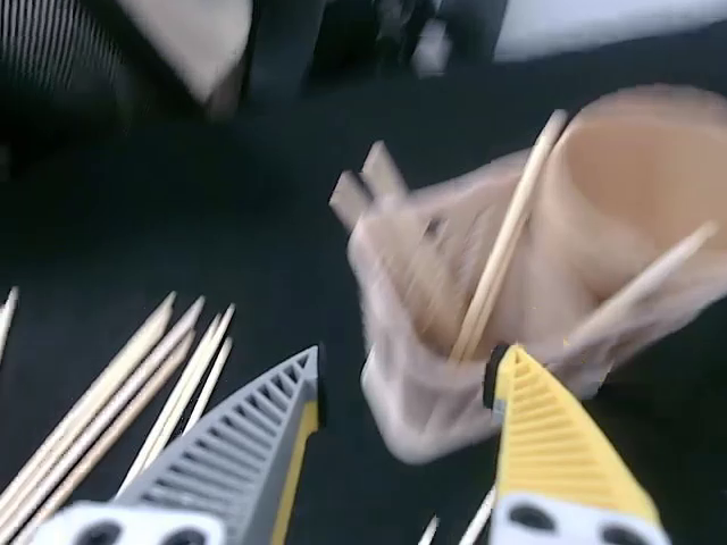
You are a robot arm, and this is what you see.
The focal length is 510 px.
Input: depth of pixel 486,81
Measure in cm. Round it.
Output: Roughly 40 cm.
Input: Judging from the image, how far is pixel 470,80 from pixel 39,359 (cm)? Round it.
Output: Roughly 37 cm.
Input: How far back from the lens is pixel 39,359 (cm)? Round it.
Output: Roughly 33 cm.
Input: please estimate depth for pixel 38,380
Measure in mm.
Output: Roughly 325 mm.
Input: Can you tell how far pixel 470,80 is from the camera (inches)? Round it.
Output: Roughly 16 in.
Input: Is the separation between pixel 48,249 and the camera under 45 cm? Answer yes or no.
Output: Yes.
